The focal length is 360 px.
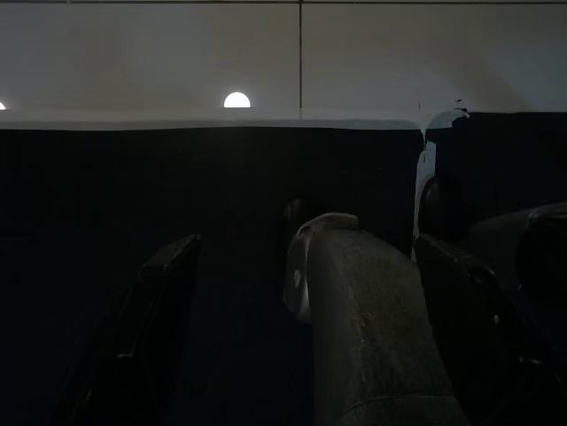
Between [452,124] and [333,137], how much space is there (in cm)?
21.5

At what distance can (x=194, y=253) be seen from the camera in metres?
0.105

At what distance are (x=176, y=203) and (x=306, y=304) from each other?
43.8cm

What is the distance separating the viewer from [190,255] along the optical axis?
9.9cm

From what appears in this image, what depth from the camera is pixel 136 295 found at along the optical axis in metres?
0.076

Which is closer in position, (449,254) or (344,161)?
(449,254)

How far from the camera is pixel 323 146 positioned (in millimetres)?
640

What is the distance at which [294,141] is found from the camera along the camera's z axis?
2.086 ft

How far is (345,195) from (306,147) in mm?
111

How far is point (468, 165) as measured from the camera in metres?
0.655

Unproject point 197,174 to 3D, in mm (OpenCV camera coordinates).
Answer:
(-157, -65, 636)

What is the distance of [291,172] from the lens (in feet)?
2.109

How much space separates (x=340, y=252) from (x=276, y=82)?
1.580ft

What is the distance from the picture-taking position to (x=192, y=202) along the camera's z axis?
64.3 cm

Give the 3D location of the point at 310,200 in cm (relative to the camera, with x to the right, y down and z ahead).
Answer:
(4.3, -2.0, 65.2)

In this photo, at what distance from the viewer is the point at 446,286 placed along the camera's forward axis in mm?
90

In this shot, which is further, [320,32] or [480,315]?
[320,32]

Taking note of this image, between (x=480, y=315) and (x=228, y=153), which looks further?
(x=228, y=153)

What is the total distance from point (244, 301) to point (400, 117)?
1.424 ft

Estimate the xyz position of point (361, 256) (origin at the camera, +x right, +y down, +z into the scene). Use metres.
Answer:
(0.040, 0.024, 0.194)

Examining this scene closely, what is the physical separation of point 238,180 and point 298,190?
10.7 cm
